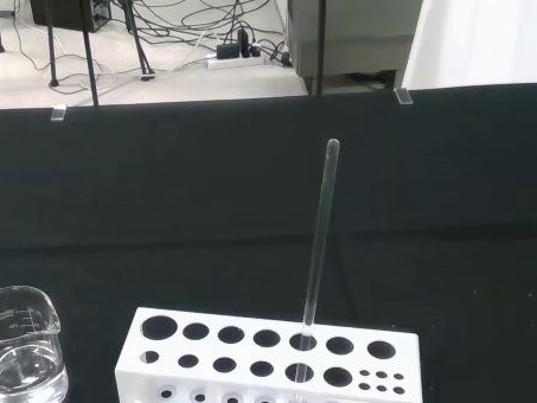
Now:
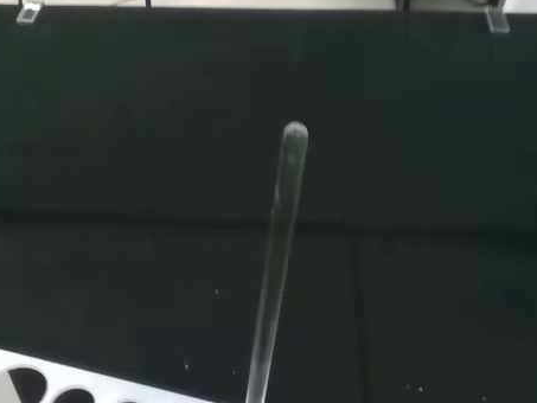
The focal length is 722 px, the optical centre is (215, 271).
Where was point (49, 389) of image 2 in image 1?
[178, 325]
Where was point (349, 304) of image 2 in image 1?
[337, 282]
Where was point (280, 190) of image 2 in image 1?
[326, 176]
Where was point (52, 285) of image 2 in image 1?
[133, 290]
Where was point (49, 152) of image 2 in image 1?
[104, 207]
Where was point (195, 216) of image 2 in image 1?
[220, 239]
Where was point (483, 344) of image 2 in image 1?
[427, 297]
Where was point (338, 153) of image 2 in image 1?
[310, 191]
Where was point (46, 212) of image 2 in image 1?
[115, 246]
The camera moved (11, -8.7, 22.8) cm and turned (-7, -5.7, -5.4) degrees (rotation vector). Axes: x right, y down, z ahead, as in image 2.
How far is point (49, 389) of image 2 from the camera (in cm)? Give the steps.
In image 1: (178, 325)
Lens distortion: small
Without the rotation = (178, 325) rotated by (7, 5.7, 5.4) degrees = (249, 236)
Disparity in x = 249 - 49 = 200 px
Pixels from centre = 249 - 215 = 34 px
Depth = (focal length * move right - pixels from centre * move ahead) / disparity = (722 * 11 - 34 * 22.8) / 200 = (7942 - 775.2) / 200 = 7166.8 / 200 = 35.8 cm
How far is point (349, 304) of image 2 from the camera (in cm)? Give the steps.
In image 1: (337, 282)
Lens distortion: small
Without the rotation = (337, 282) rotated by (7, 5.7, 5.4) degrees = (416, 208)
Disparity in y = 208 - 304 = -96 px
Pixels from centre = 208 - 271 = -63 px
Depth = (focal length * move down - pixels from centre * move ahead) / disparity = (722 * (-8.7) - (-63) * 22.8) / (-96) = (-6281.4 - (-1436.4)) / (-96) = -4845 / (-96) = 50.5 cm
